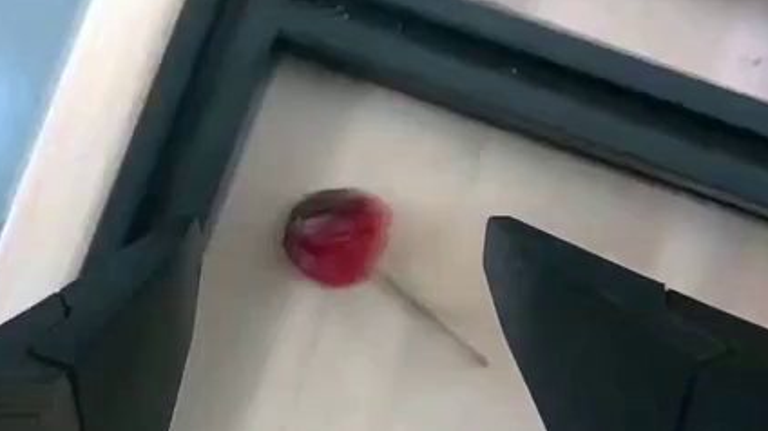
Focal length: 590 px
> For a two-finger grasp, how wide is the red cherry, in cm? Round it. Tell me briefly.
Something like 2 cm.
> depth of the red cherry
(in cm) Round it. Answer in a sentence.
I'd estimate 12 cm.
